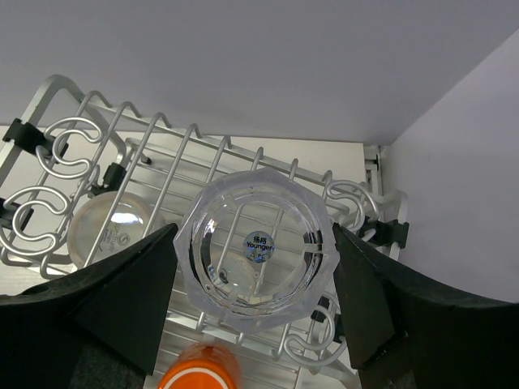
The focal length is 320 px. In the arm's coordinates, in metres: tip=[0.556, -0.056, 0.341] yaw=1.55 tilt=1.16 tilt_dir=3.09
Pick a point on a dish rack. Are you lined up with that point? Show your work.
Dish rack: pixel (280, 358)
Going straight down, the gripper lands at: (254, 232)
Error right in the picture ≈ 0.021 m
Error up in the picture ≈ -0.072 m
Picture right, in the arm's axes = (cos(yaw), sin(yaw)) = (cos(1.55), sin(1.55)) = (0.021, 1.000)
Picture up, in the arm's axes = (-sin(yaw), cos(yaw)) = (-1.000, 0.021)
Move = error right × picture right + error up × picture up = 0.021 × (0.021, 1.000) + (-0.072) × (-1.000, 0.021) = (0.072, 0.019) m
Goal = tip + move = (0.556, -0.056) + (0.072, 0.019) = (0.628, -0.037) m
Distance to move = √(0.072² + 0.019²) = 0.074 m
Lined up (within 0.02 m)? 0.074 ≥ 0.02, so no
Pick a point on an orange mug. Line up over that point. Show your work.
Orange mug: pixel (208, 366)
Going straight down, the gripper lands at: (254, 232)
Error right in the picture ≈ -0.039 m
Error up in the picture ≈ -0.100 m
Picture right, in the arm's axes = (cos(yaw), sin(yaw)) = (cos(1.55), sin(1.55)) = (0.021, 1.000)
Picture up, in the arm's axes = (-sin(yaw), cos(yaw)) = (-1.000, 0.021)
Move = error right × picture right + error up × picture up = -0.039 × (0.021, 1.000) + (-0.100) × (-1.000, 0.021) = (0.099, -0.041) m
Goal = tip + move = (0.556, -0.056) + (0.099, -0.041) = (0.655, -0.097) m
Distance to move = √(0.099² + (-0.041)²) = 0.107 m
Lined up already (within 0.02 m)? 0.107 ≥ 0.02, so no
